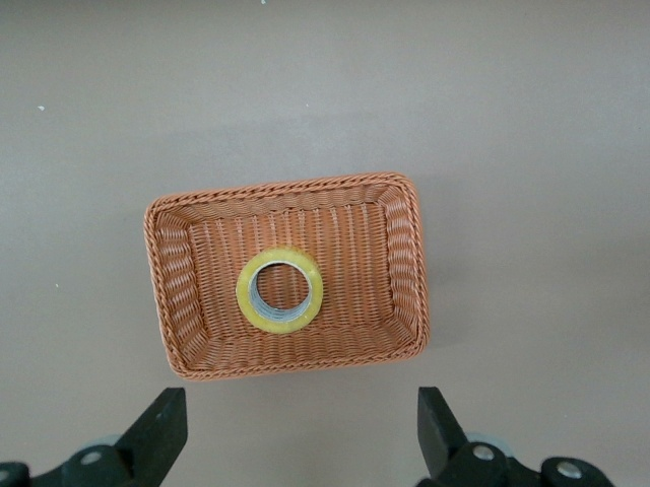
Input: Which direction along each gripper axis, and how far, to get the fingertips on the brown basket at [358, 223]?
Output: 2.0 in to the right, 2.4 in up, 15.3 in forward.
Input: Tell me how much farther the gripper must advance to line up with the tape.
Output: About 13.7 in.
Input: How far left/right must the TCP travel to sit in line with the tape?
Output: 2.4 in to the left.
